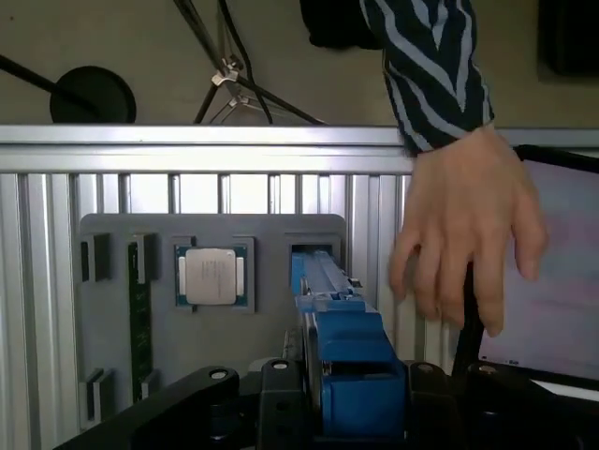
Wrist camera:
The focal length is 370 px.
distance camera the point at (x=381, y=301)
11.8 in

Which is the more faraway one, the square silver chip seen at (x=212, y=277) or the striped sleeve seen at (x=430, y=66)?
the square silver chip

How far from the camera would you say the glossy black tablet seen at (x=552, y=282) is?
11.9 in

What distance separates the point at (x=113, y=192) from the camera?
11.4 in

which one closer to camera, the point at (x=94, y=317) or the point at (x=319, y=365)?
the point at (x=319, y=365)

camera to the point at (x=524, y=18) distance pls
43.0 in

